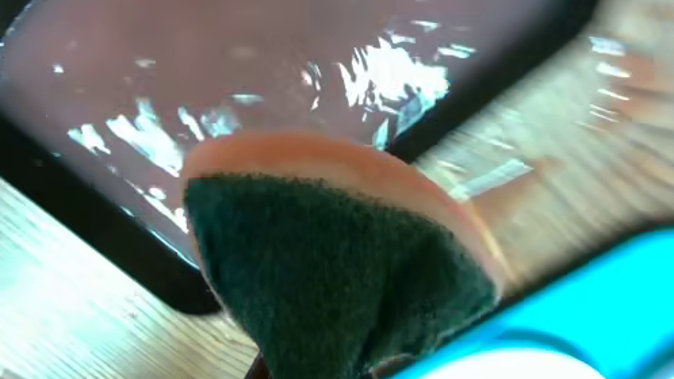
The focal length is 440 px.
The z-distance from the camera to the surface at (408, 38) is 8.9 in.
The range from the camera to the surface at (148, 107) is 9.0 in.
The distance from the surface at (651, 144) to the surface at (330, 94) is 7.5 in.
The depth of the surface at (666, 57) is 9.6 in.
The distance between the lens and the surface at (95, 219) is 9.1 in.
The surface at (585, 88) has a depth from the camera of 9.8 in.
From the viewpoint of this photo, the surface at (651, 144) is 10.5 in away.
The Euclidean distance from the surface at (666, 57) to the surface at (95, 219) measures 12.6 in.
